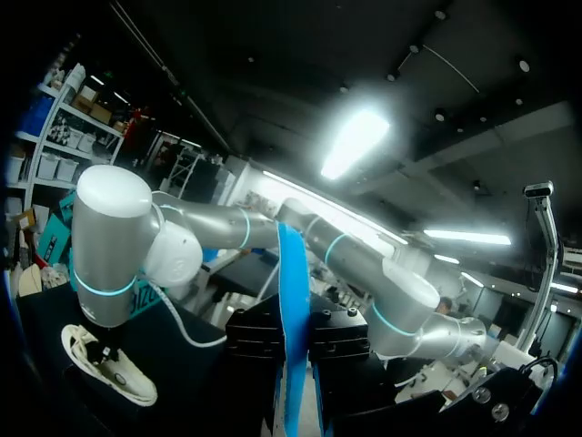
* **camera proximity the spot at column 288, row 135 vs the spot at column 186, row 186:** The spot at column 186, row 186.
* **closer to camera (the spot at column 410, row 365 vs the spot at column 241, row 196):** The spot at column 410, row 365.
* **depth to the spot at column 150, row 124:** 3.4 meters.
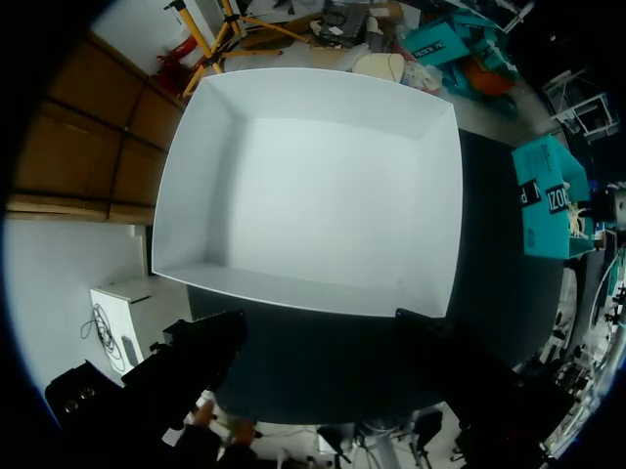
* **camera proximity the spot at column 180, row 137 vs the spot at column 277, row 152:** The spot at column 180, row 137.
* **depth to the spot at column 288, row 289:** 0.3 meters.
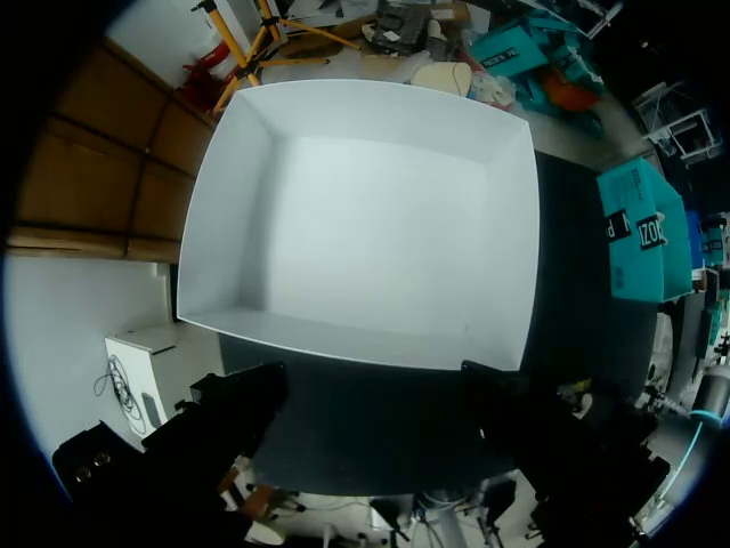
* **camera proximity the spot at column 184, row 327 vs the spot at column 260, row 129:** The spot at column 260, row 129.
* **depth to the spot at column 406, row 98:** 0.2 meters.
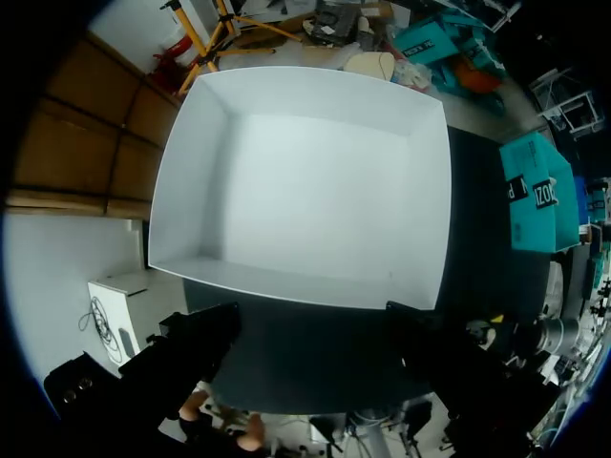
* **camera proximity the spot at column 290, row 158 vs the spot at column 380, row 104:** The spot at column 380, row 104.
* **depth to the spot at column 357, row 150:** 0.3 meters.
